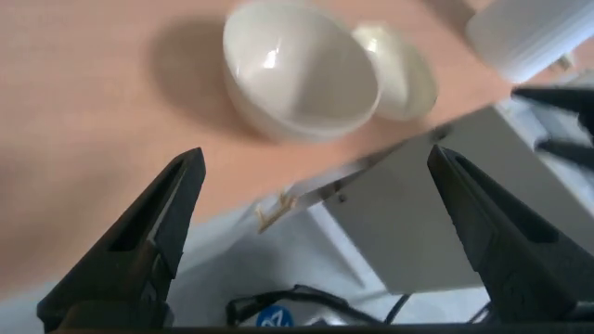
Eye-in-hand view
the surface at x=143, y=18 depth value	10 inches
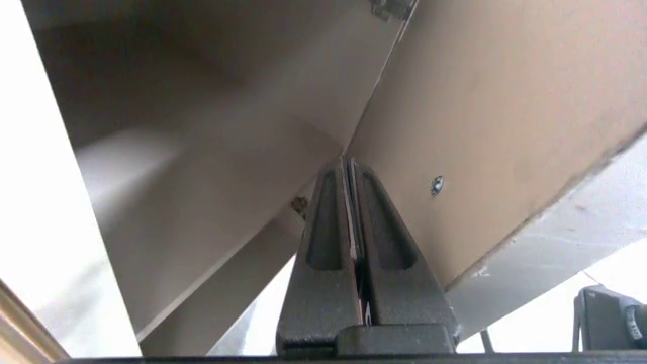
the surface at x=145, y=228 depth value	13 inches
